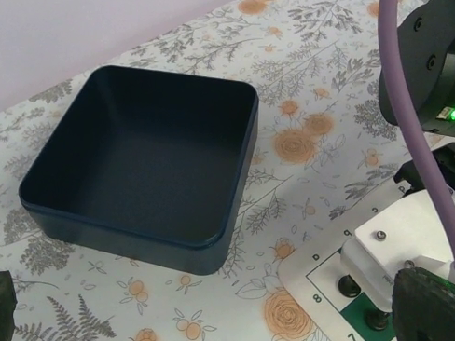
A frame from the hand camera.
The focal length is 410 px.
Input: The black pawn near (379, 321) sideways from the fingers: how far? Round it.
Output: 5 inches to the right
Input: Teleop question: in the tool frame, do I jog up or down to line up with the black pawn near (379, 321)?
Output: down
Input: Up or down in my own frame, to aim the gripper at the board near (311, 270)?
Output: down
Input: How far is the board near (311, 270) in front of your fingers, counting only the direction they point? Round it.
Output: 8 inches
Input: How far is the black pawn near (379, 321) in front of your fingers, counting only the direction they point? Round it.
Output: 6 inches
